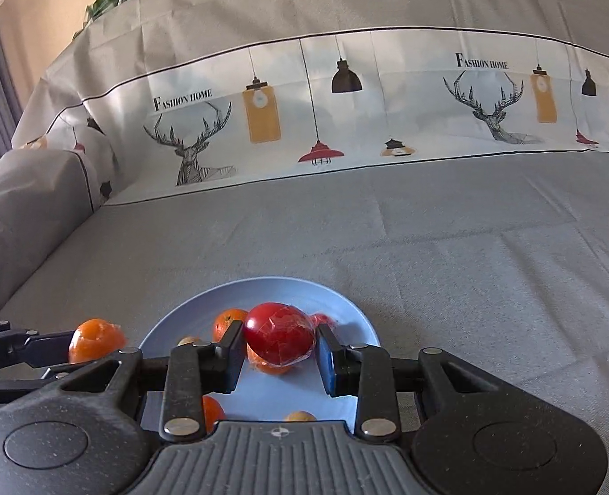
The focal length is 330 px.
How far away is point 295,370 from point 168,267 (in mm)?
228

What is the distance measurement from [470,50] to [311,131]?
1.214ft

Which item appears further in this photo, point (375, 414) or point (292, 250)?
point (292, 250)

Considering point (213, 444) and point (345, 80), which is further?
point (345, 80)

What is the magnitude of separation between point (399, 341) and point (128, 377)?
0.735ft

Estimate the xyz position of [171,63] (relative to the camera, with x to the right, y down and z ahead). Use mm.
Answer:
(-257, -369, 554)

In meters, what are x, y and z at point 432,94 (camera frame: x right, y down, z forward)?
(0.250, -0.291, 0.559)

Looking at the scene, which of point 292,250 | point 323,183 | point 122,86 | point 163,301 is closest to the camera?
point 163,301

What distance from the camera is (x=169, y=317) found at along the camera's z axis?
276 millimetres

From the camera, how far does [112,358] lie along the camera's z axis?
8.1 cm

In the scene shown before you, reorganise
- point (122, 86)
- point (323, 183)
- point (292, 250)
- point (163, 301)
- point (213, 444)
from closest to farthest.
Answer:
point (213, 444), point (163, 301), point (292, 250), point (323, 183), point (122, 86)

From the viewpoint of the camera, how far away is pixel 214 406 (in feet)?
0.64

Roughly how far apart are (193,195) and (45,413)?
52.5 cm

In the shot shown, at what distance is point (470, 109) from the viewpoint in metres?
0.56

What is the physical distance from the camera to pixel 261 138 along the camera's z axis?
60.8cm

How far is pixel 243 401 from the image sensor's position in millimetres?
228

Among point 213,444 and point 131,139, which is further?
point 131,139

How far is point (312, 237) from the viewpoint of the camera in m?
0.39

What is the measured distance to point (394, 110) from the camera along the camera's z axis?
57.4cm

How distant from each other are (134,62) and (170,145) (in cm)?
20.3

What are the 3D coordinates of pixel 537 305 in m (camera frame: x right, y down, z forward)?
(0.215, 0.052, 0.249)

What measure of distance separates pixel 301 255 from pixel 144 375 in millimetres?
290

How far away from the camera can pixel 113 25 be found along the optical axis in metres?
0.52
